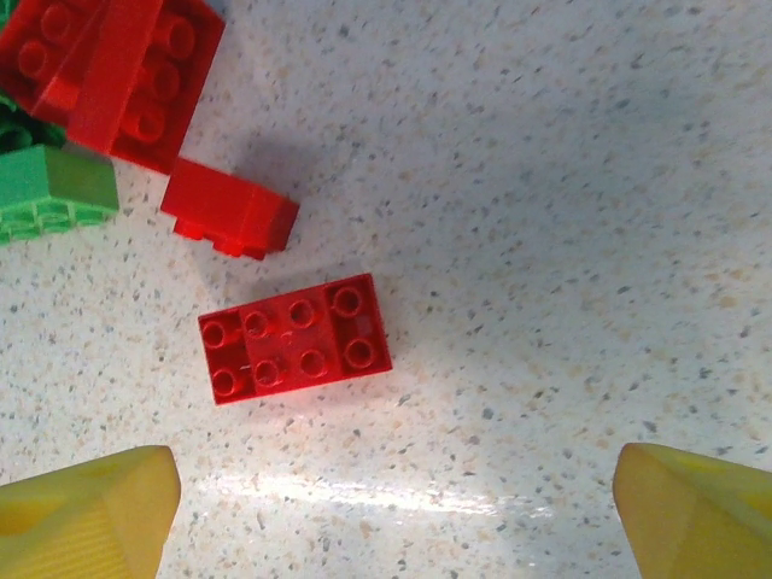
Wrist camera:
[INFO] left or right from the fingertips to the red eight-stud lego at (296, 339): Left
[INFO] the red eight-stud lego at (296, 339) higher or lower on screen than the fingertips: Higher
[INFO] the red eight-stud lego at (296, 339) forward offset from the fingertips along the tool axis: 0.062 meters
